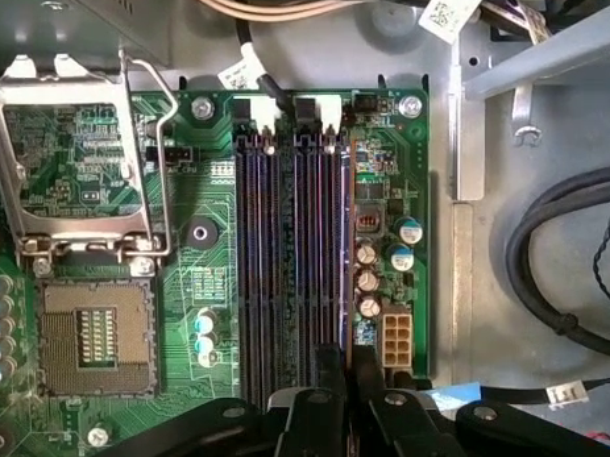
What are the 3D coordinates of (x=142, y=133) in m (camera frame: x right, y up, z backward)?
(-0.055, 0.032, -0.175)

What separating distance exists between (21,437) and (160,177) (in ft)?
0.361

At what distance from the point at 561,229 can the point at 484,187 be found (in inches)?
1.40

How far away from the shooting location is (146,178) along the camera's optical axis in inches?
7.04

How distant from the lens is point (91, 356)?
7.37 inches

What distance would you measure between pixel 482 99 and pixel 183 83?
10.5 centimetres

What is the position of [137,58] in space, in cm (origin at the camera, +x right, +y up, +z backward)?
(-5.3, 5.4, -16.2)

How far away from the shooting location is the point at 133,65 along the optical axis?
16.4 cm

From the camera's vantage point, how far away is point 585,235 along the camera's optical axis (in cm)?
20.0

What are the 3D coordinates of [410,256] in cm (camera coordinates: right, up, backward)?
(3.6, -0.9, -17.7)

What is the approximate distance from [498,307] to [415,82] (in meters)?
0.092

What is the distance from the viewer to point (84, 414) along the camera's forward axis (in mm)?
190

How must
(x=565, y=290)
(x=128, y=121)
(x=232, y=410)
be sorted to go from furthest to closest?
(x=565, y=290) → (x=128, y=121) → (x=232, y=410)

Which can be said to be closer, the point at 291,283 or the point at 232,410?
the point at 232,410

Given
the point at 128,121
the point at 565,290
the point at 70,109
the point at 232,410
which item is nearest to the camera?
the point at 232,410

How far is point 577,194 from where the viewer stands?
0.608 ft

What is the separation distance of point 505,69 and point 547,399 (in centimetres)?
12.2

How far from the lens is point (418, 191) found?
182 mm

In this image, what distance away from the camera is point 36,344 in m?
0.186

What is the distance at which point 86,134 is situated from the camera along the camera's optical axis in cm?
17.8

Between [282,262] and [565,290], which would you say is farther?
[565,290]

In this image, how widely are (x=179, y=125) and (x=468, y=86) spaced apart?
3.93 inches
